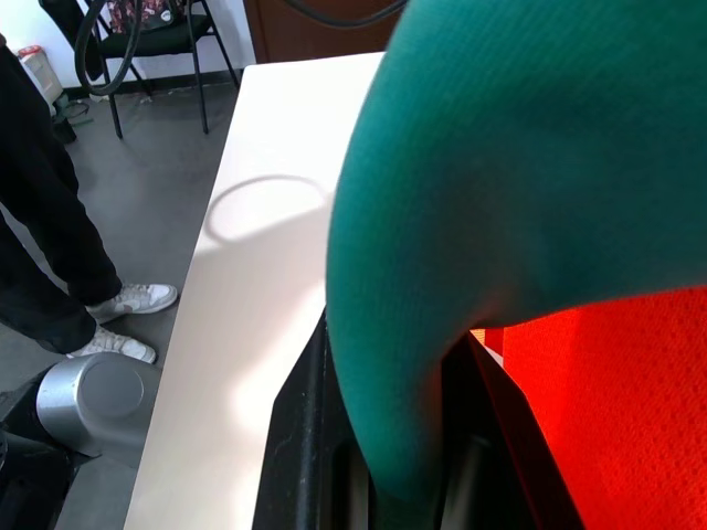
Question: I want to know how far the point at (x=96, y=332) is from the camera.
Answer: 1254 millimetres

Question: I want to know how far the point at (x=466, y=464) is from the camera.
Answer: 60 millimetres

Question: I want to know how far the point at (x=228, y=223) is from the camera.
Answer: 364 millimetres

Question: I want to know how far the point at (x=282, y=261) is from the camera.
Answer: 326 millimetres

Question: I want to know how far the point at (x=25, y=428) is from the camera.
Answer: 310 millimetres

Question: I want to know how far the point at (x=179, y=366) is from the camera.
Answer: 292 millimetres

